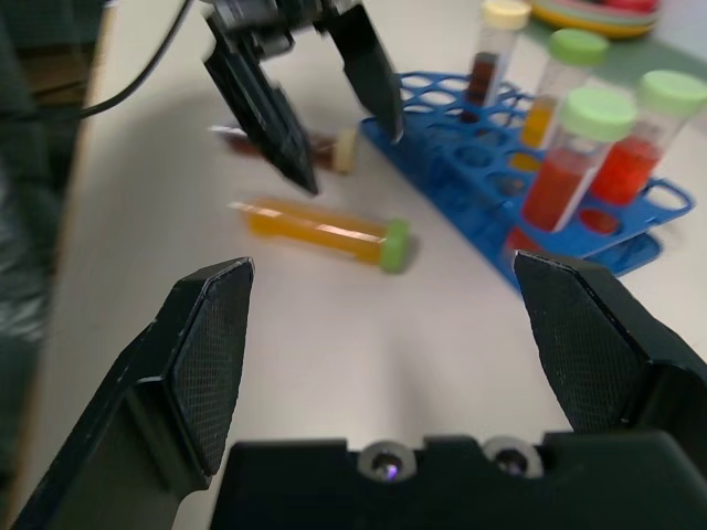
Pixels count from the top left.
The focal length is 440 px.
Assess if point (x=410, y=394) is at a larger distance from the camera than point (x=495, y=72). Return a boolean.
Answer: false
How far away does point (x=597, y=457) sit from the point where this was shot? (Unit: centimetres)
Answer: approx. 4.9 centimetres
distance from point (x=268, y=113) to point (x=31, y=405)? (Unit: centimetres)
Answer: approx. 18.4 centimetres
